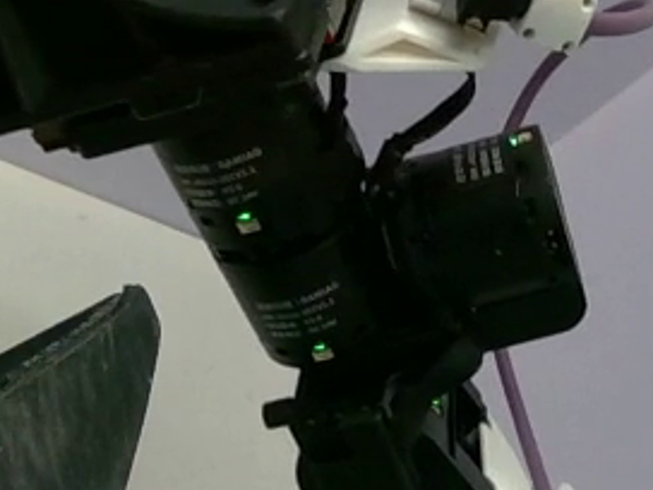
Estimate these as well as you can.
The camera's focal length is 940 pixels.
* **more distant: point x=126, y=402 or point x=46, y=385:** point x=126, y=402
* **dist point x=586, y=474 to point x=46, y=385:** 38.7 inches
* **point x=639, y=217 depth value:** 41.8 inches
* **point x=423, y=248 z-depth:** 12.2 inches
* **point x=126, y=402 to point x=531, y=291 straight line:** 7.8 inches
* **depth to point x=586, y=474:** 40.0 inches
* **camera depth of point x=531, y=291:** 12.4 inches
